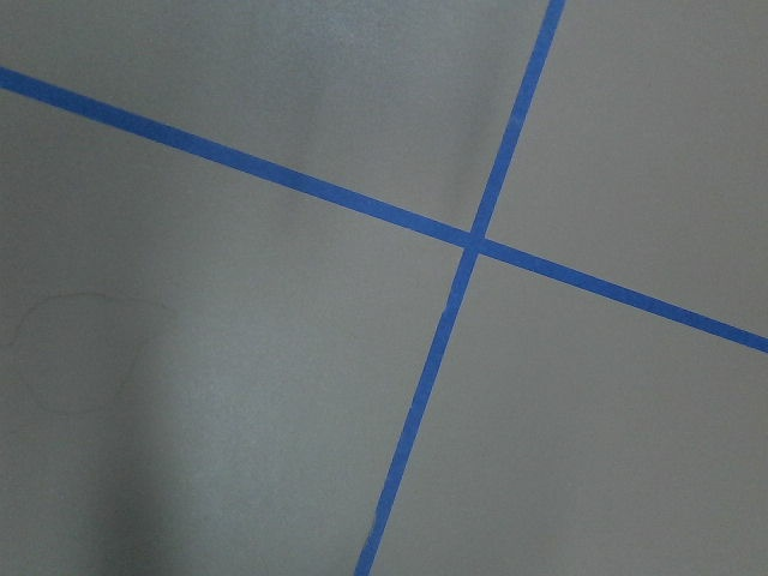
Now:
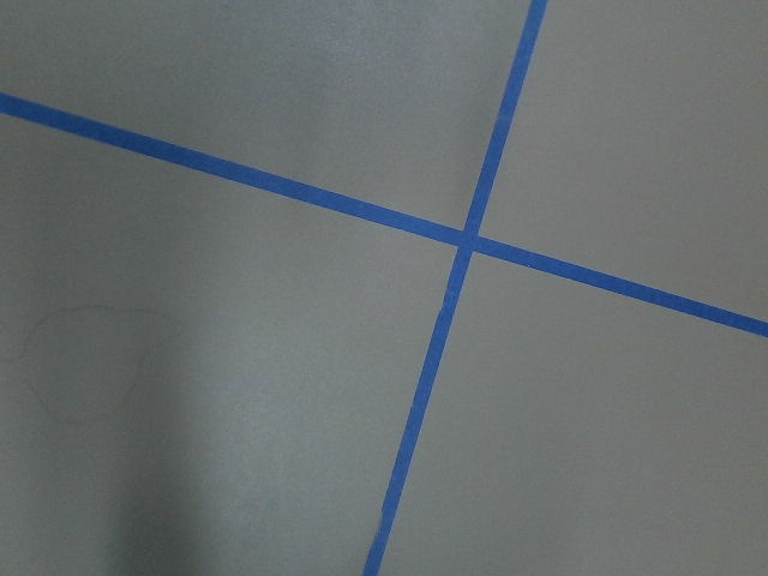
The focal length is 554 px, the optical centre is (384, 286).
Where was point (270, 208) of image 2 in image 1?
[276, 200]
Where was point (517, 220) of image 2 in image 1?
[524, 223]
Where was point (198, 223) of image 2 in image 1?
[201, 213]
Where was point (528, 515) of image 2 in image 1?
[520, 519]
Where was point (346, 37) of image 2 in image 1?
[361, 29]
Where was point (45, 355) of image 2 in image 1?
[35, 343]
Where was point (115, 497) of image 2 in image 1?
[104, 491]
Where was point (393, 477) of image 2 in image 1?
[388, 477]
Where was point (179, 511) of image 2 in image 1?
[169, 508]
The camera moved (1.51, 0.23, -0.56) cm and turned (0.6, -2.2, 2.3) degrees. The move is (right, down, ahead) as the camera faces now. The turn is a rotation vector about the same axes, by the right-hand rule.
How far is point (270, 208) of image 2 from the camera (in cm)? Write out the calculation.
In image 1: (276, 200)
Lens distortion: small
Corrected for the turn = (276, 200) rotated by (-0.6, 2.2, -2.3) degrees = (295, 210)
Shift in x = 295 - 270 = 25 px
Pixels from centre = 295 - 384 = -89 px
Depth = (focal length * move right - pixels from centre * move ahead) / shift = (554 * 1.51 - (-89) * (-0.56)) / 25 = (836.54 - 49.84) / 25 = 786.7 / 25 = 31.5 cm
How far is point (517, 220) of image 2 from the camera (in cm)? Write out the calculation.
In image 1: (524, 223)
Lens distortion: small
Corrected for the turn = (524, 223) rotated by (-0.6, 2.2, -2.3) degrees = (544, 222)
Shift in x = 544 - 517 = 27 px
Pixels from centre = 544 - 384 = 160 px
Depth = (focal length * move right - pixels from centre * move ahead) / shift = (554 * 1.51 - 160 * (-0.56)) / 27 = (836.54 - (-89.6)) / 27 = 926.14 / 27 = 34.3 cm
